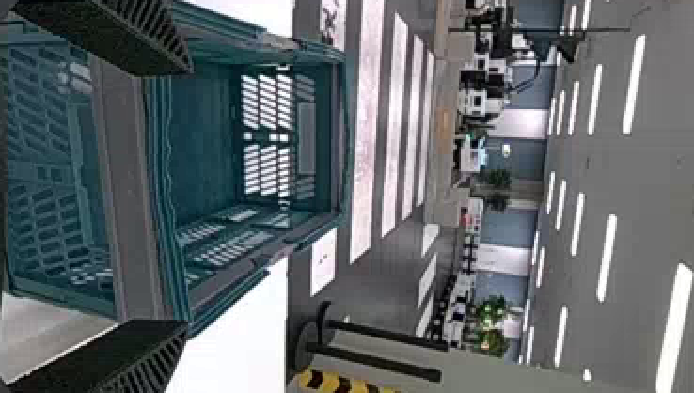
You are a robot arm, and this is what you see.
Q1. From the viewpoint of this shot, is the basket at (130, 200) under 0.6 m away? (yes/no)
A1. Yes.

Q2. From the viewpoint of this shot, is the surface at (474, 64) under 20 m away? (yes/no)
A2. Yes.

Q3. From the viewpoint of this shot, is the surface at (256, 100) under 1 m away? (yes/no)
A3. Yes.

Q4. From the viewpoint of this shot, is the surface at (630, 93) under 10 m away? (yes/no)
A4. Yes.

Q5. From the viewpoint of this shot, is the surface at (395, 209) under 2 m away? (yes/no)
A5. No.

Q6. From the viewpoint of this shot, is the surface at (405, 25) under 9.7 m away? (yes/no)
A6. Yes.

